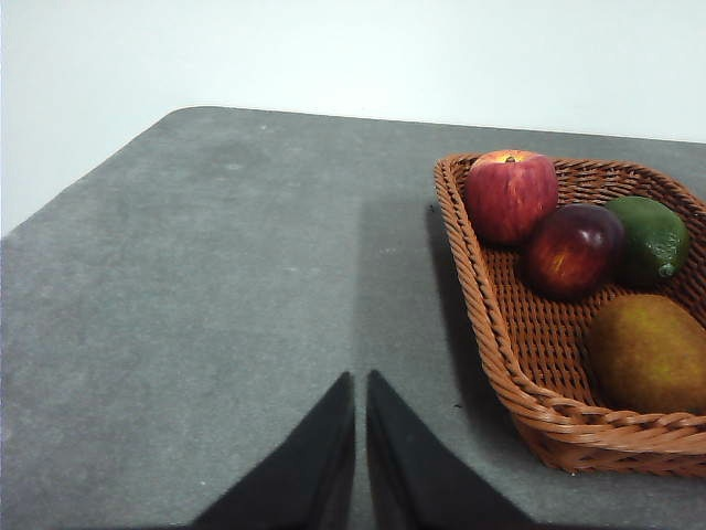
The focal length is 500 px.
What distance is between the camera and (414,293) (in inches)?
14.14

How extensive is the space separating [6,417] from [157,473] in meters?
0.088

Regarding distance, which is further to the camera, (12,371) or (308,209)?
(308,209)

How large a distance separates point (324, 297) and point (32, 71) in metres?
0.592

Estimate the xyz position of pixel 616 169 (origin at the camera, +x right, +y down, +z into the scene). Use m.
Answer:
(0.218, -0.082, 0.430)

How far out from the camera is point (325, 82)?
68.9 cm

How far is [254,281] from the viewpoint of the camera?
36.0 centimetres

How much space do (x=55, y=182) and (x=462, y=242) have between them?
688 millimetres

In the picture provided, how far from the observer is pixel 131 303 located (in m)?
0.331

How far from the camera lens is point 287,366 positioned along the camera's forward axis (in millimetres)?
291

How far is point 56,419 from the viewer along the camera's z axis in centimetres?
25.0

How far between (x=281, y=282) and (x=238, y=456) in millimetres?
145

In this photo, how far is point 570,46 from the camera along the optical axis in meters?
0.654

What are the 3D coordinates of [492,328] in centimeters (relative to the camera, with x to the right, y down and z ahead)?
(6.1, 2.9, 23.4)

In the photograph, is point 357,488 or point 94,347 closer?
point 357,488

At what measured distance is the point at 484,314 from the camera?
0.242 meters

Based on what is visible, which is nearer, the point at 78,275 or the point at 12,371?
the point at 12,371
